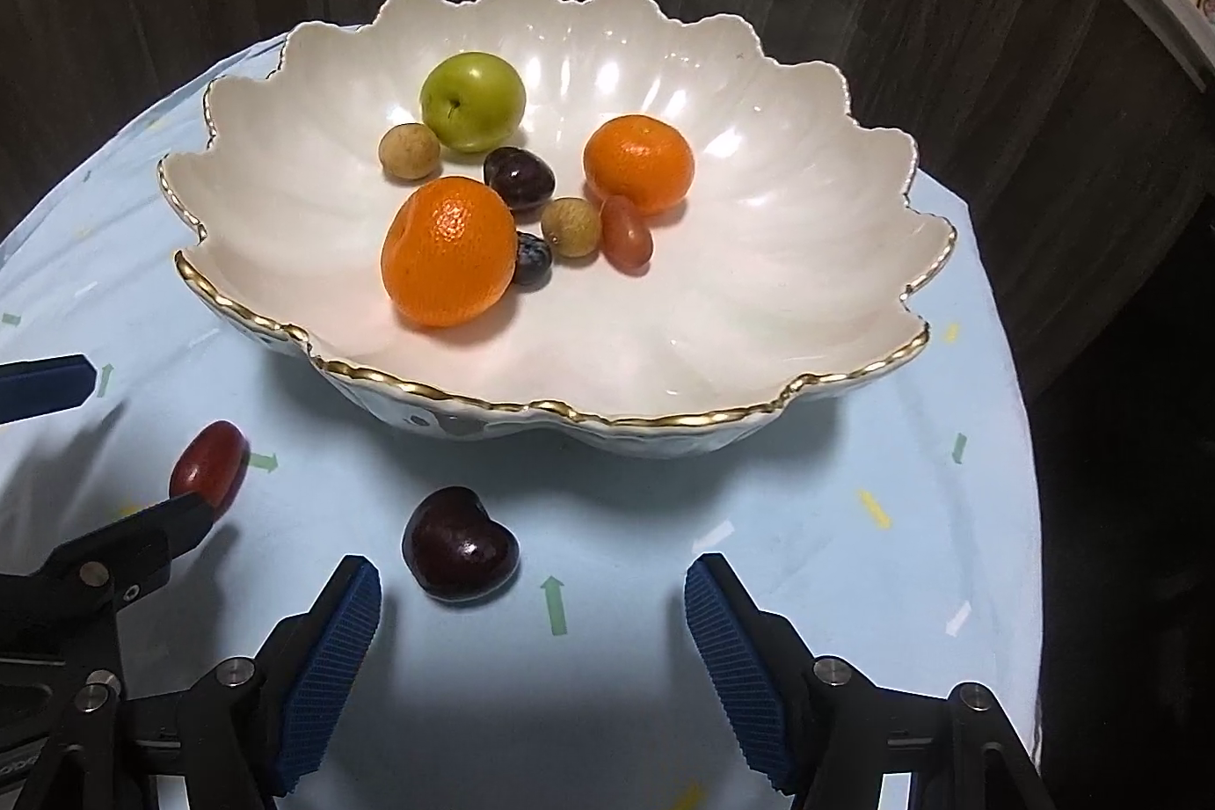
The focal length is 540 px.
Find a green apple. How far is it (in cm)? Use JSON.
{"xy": [472, 93], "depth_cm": 20.0}
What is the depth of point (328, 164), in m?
0.213
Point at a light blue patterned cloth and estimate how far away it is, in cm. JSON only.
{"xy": [521, 788], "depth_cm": 11.4}
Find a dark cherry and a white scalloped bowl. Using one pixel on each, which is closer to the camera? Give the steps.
Dark cherry: at (458, 553), depth ≈ 12.8 cm
White scalloped bowl: at (770, 295), depth ≈ 18.8 cm
Comparison: 12.8 < 18.8
Answer: dark cherry
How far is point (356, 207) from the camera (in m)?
0.211
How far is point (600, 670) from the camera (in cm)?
13.1
